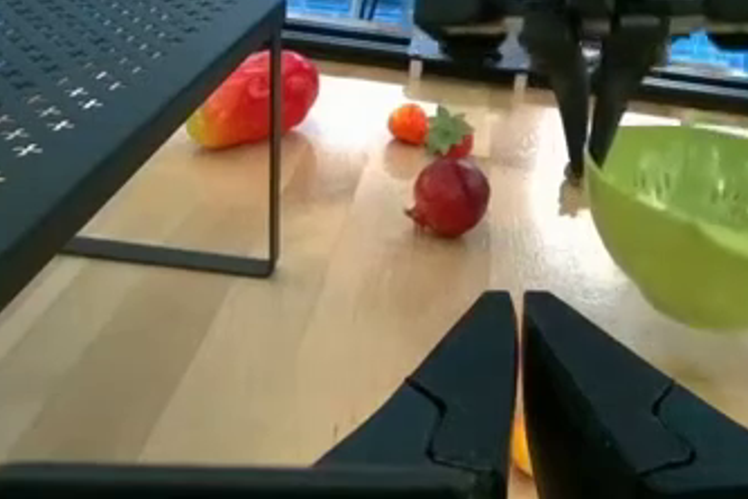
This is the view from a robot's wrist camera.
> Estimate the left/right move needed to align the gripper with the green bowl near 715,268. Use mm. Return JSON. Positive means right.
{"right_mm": 106}
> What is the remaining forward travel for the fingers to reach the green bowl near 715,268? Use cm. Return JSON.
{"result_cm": 19}
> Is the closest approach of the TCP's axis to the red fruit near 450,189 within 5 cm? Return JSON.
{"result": false}
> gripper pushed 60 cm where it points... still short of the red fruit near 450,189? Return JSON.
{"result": false}
